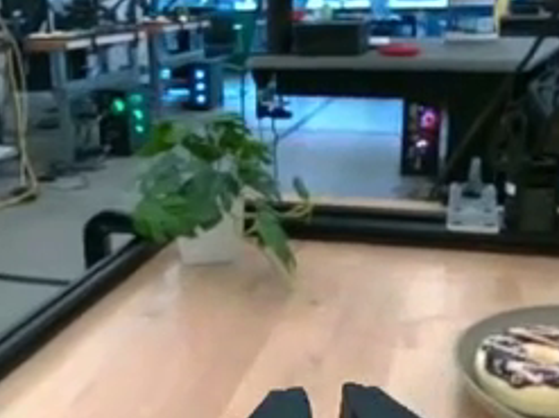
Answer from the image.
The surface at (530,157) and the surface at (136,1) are 163.4 inches apart.
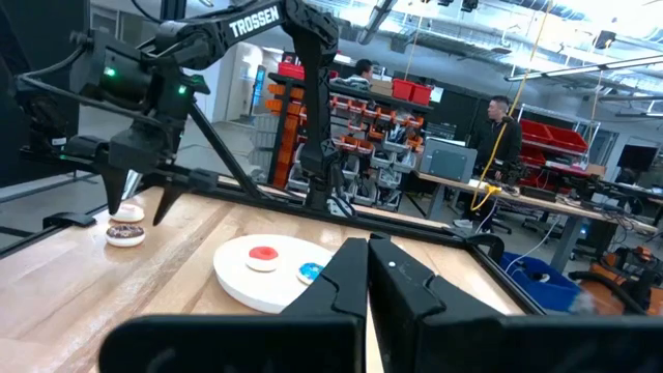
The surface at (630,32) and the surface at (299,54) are 195.1 inches apart.
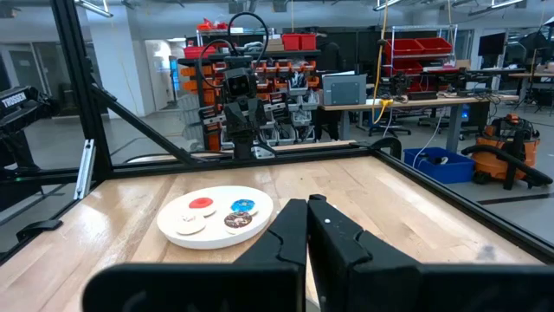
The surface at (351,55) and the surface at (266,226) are 150.3 inches apart.
